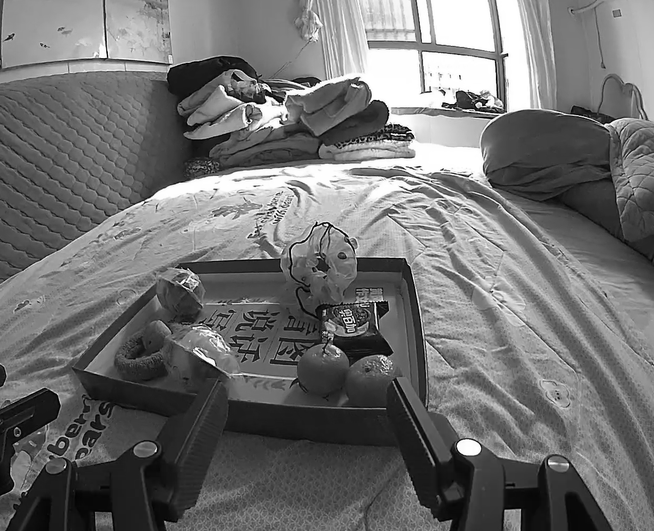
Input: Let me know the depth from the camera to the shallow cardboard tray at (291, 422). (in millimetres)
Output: 190 millimeters.
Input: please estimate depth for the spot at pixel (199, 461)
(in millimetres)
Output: 74 millimeters.
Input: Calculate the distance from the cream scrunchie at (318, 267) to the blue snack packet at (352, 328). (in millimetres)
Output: 97 millimeters.
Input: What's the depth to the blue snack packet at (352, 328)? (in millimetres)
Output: 264 millimeters.
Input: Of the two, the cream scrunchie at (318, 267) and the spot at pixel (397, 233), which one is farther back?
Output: The spot at pixel (397, 233).
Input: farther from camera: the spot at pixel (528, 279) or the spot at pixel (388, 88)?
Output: The spot at pixel (388, 88).
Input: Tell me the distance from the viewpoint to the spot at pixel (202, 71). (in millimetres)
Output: 1256 millimeters.
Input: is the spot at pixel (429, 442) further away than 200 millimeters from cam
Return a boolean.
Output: False
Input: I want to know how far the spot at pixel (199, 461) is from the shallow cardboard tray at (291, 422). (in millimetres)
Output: 126 millimeters.
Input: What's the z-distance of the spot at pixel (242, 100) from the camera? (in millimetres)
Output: 1300 millimeters.
